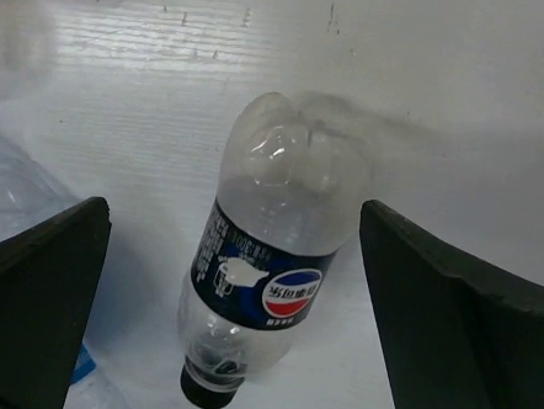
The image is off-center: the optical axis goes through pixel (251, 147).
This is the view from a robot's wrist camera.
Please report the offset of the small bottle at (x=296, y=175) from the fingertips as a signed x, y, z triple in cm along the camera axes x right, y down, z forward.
[2.2, -0.9, 2.8]

